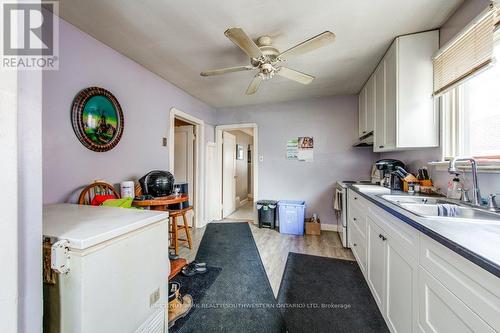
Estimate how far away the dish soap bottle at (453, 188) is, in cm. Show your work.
Edges: (456, 174), (454, 199)
Actual span ≈ 19.8 cm
Span in the image = √((456 − 454)² + (199 − 174)²) = 25 px
Focal length ≈ 200 px
Depth = focal length × actual span ÷ span in the image = 200 × 19.8 ÷ 25 = 158.4 cm
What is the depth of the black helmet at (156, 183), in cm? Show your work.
Edges: (138, 181), (174, 181)
Actual span ≈ 35.8 cm
Span in the image = 174 − 138 = 36 px
Depth = focal length × actual span ÷ span in the image = 200 × 35.8 ÷ 36 = 198.9 cm
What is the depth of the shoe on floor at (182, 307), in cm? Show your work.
Edges: (191, 296), (168, 327)
Actual span ≈ 30.1 cm
Span in the image = √((191 − 168)² + (327 − 296)²) = 39 px
Depth = focal length × actual span ÷ span in the image = 200 × 30.1 ÷ 39 = 154.4 cm
